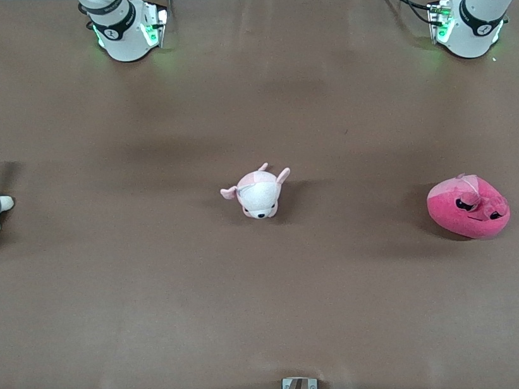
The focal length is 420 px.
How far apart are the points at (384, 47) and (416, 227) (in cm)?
58.4
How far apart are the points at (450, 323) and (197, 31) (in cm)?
112.1
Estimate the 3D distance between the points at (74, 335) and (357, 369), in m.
0.687
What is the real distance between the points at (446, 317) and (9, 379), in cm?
104.9
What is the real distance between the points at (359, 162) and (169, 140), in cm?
54.7
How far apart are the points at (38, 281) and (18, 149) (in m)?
0.397
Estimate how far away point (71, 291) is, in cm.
105.4
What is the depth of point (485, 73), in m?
1.254
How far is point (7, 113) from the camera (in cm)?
124.2
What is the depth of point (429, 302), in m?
1.025
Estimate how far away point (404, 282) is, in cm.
104.4
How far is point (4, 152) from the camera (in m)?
1.195
